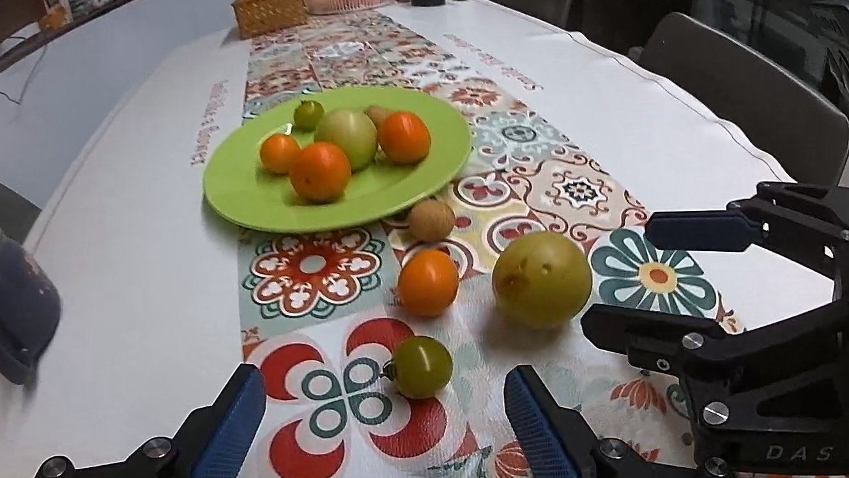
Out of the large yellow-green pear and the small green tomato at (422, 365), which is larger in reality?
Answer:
the large yellow-green pear
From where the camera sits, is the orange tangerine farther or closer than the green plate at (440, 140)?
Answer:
closer
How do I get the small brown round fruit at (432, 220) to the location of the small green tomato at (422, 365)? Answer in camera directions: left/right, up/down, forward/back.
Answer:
left: 0.5 inches, then down: 2.7 inches, then back: 2.5 inches
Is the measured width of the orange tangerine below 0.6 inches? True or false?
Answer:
false
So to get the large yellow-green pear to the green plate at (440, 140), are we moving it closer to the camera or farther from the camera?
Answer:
farther
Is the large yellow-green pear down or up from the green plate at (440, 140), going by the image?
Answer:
down
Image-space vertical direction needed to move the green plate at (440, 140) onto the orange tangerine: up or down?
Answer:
down
